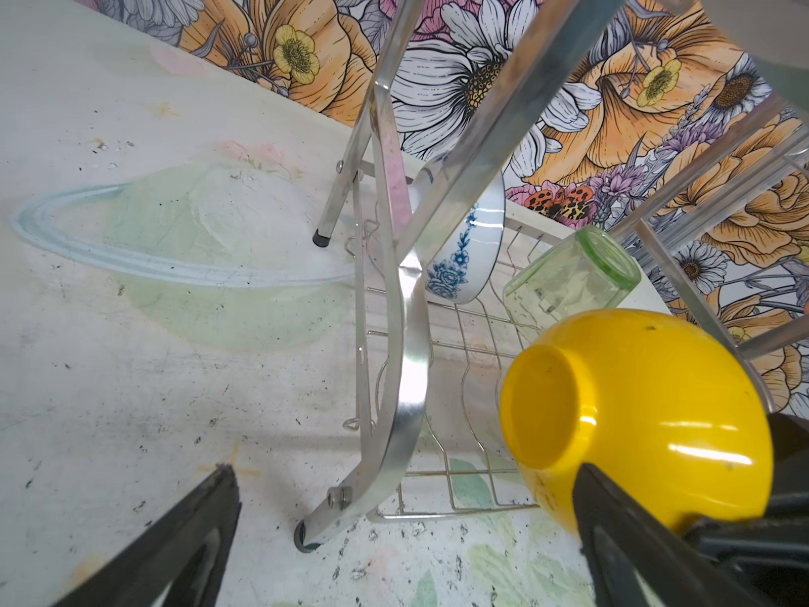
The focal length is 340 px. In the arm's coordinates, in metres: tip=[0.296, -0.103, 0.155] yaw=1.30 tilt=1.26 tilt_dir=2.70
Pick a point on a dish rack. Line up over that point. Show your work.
Dish rack: at (411, 437)
Spot straight below the gripper: (282, 561)
Error right in the picture ≈ 0.008 m
Error up in the picture ≈ 0.018 m
Picture right, in the arm's axes = (cos(yaw), sin(yaw)) = (cos(1.30), sin(1.30)) = (0.267, 0.964)
Picture up, in the arm's axes = (-sin(yaw), cos(yaw)) = (-0.964, 0.267)
Move = error right * picture right + error up * picture up = 0.008 * (0.267, 0.964) + 0.018 * (-0.964, 0.267) = (-0.015, 0.013) m
New position = tip + move = (0.296, -0.103) + (-0.015, 0.013) = (0.281, -0.090) m
Distance to move = sqrt((-0.015)^2 + 0.013^2) = 0.01985 m
Lined up before moving (within 0.02 m)? 0.01985 < 0.02, so yes
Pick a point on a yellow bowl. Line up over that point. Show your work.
Yellow bowl: at (627, 393)
Spot straight below the gripper: (282, 561)
Error right in the picture ≈ 0.082 m
Error up in the picture ≈ 0.034 m
Picture right, in the arm's axes = (cos(yaw), sin(yaw)) = (cos(1.30), sin(1.30)) = (0.267, 0.964)
Picture up, in the arm's axes = (-sin(yaw), cos(yaw)) = (-0.964, 0.267)
Move = error right * picture right + error up * picture up = 0.082 * (0.267, 0.964) + 0.034 * (-0.964, 0.267) = (-0.011, 0.088) m
New position = tip + move = (0.296, -0.103) + (-0.011, 0.088) = (0.285, -0.015) m
Distance to move = sqrt((-0.011)^2 + 0.088^2) = 0.089 m
Lined up before moving (within 0.02 m)? 0.089 >= 0.02, so no
